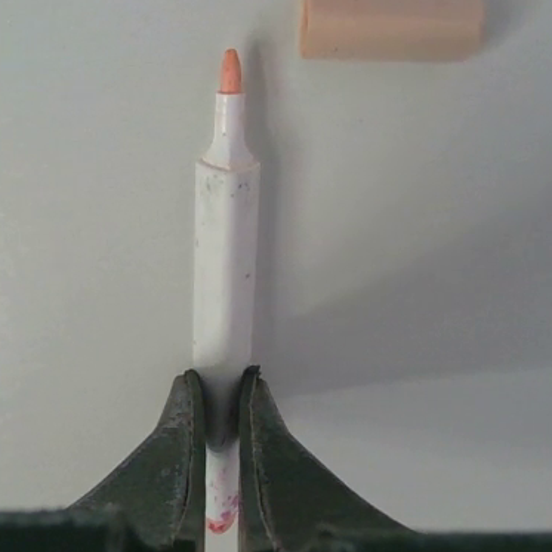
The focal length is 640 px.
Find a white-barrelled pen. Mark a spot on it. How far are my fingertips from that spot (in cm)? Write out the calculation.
Where the fingertips would meet: at (224, 389), depth ≈ 14.9 cm
White-barrelled pen: at (228, 169), depth ≈ 12.4 cm
Forward = object depth - fingertip depth = 12.4 - 14.9 = -2.5 cm
Right of the fingertips ≈ 0.1 cm
Down from the fingertips ≈ -4.6 cm
Straight-line distance = √(forward² + right² + down²) = √((-2.5)² + 0.1² + (-4.6)²) = 5.2 cm
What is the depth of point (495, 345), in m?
0.148
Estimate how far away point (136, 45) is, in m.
0.119
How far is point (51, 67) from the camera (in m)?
0.120
